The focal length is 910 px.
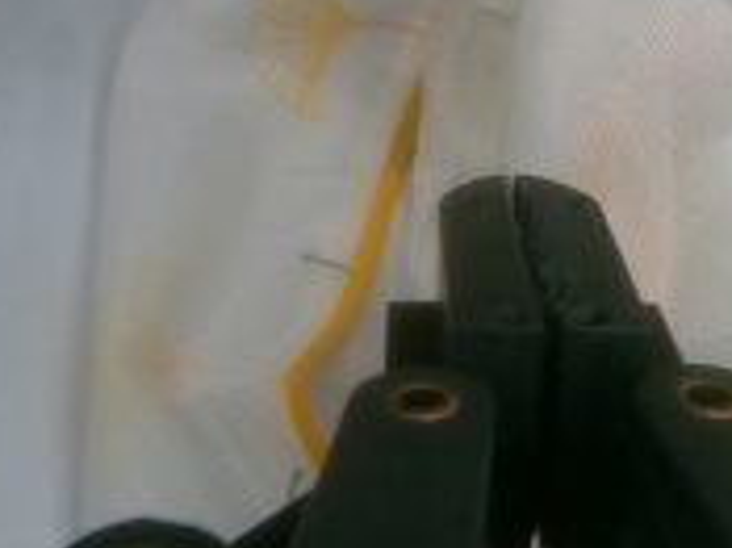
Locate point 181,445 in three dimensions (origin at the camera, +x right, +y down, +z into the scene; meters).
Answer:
(-0.045, 0.042, 0.232)

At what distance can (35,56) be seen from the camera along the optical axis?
0.256 m

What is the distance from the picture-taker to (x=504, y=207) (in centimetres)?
11.7

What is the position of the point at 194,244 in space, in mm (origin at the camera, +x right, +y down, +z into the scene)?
(-46, -8, 250)

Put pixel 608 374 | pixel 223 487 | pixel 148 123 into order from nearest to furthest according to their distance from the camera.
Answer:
pixel 608 374 → pixel 223 487 → pixel 148 123

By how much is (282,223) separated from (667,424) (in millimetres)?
194

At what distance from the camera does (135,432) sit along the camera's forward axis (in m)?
0.231

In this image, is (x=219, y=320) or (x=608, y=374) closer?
(x=608, y=374)

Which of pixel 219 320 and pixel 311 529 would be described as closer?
pixel 311 529

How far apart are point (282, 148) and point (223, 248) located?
0.116 ft

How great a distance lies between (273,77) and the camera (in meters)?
0.269

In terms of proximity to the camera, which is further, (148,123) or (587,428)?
(148,123)

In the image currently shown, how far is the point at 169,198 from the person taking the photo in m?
0.252

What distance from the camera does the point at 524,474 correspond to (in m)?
0.083

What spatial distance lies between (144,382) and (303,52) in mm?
107

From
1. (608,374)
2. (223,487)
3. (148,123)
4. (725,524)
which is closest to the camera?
(725,524)

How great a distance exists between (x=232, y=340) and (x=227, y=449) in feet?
0.090

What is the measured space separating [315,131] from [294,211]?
2.6 cm

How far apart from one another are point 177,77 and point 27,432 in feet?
0.345

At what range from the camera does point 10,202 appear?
0.241 m

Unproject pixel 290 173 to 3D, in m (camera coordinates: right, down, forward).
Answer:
(-0.021, -0.029, 0.261)

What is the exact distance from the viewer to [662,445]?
2.63 inches

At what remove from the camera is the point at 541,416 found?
8.4 cm
